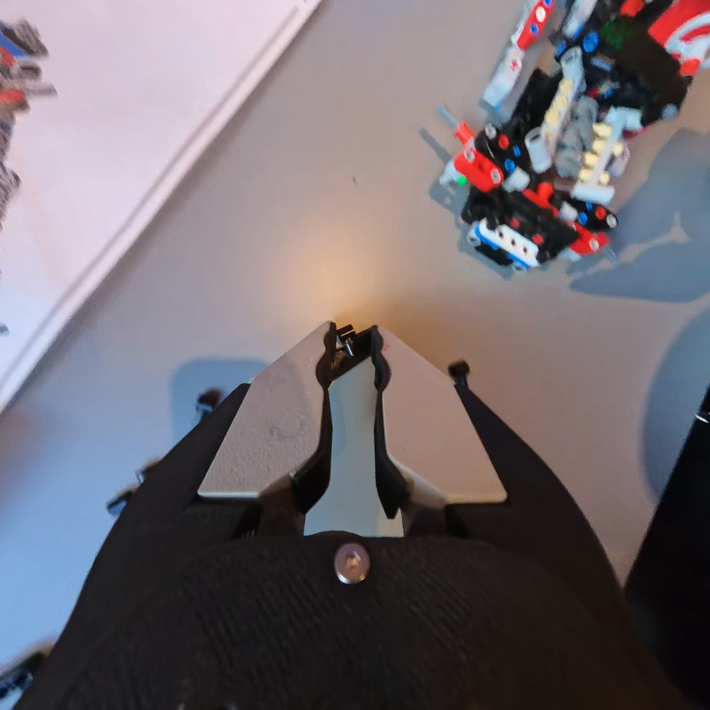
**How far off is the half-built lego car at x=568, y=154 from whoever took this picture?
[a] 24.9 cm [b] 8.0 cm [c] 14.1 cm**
c

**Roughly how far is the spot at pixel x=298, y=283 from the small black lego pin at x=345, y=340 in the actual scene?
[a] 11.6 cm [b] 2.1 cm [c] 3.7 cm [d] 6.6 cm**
c

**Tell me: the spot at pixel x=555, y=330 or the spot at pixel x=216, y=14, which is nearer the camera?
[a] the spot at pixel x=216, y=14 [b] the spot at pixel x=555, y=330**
a

